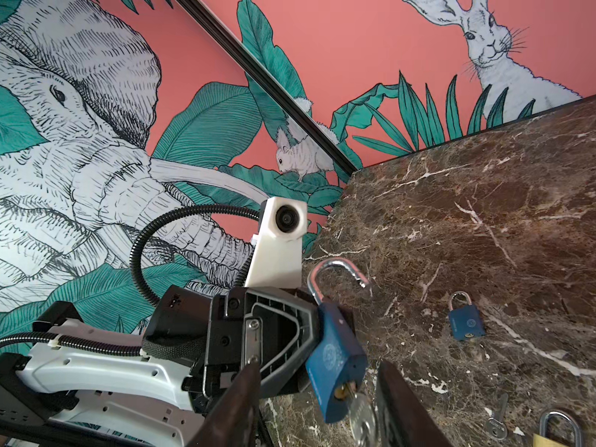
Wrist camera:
### Depth reading at the loose key located at <496, 424>?
1. 24.1 centimetres
2. 16.6 centimetres
1. 24.1 centimetres

### How far is the spot at <552, 76> from where the picture was taken?
1. 130.3 centimetres
2. 236.6 centimetres
3. 39.5 centimetres
4. 71.7 centimetres
3. 39.5 centimetres

### Can you tell how much farther the camera is from the spot at <400, 248> than from the spot at <313, 368>?
1. 38.2 centimetres
2. 84.1 centimetres
1. 38.2 centimetres

### Camera-to-spot at <319, 162> range?
1. 92.0 centimetres
2. 155.7 centimetres
1. 92.0 centimetres

### Which is further off, the spot at <292, 237> or the spot at <545, 48>?
1. the spot at <545, 48>
2. the spot at <292, 237>
1. the spot at <545, 48>

